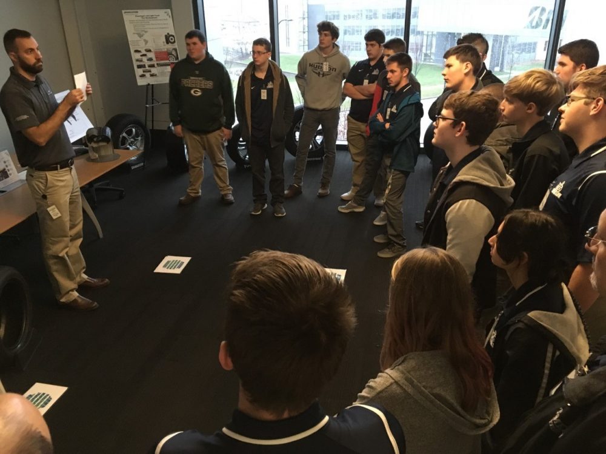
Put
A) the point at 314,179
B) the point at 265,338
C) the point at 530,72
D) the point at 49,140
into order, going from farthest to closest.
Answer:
the point at 314,179 → the point at 49,140 → the point at 530,72 → the point at 265,338

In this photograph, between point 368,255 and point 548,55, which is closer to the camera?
point 368,255

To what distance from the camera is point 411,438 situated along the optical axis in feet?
3.77

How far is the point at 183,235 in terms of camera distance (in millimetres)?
4109

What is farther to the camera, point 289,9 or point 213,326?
point 289,9

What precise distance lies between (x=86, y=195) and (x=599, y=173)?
14.7 ft

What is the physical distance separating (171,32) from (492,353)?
5.64 m

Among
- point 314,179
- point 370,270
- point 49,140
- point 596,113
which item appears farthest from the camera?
point 314,179

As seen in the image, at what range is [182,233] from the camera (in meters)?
4.13

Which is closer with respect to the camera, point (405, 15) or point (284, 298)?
point (284, 298)

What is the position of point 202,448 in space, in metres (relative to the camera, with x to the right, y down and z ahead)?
(-0.17, 0.38, 0.82)

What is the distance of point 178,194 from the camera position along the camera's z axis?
498 centimetres

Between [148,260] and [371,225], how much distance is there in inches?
74.9

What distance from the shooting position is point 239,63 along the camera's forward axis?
6.64 m

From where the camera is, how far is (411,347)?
4.10ft

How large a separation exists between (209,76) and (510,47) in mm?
3625

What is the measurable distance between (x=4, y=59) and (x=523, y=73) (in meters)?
4.76

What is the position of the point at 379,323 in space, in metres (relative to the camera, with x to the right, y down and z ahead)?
(0.48, 0.60, 2.96)

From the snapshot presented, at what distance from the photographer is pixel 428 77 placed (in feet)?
19.6

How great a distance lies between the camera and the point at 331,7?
591 cm

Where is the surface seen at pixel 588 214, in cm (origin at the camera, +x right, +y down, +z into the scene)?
(107, -5, 178)

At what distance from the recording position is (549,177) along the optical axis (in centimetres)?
222

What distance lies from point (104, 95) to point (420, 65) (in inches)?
161
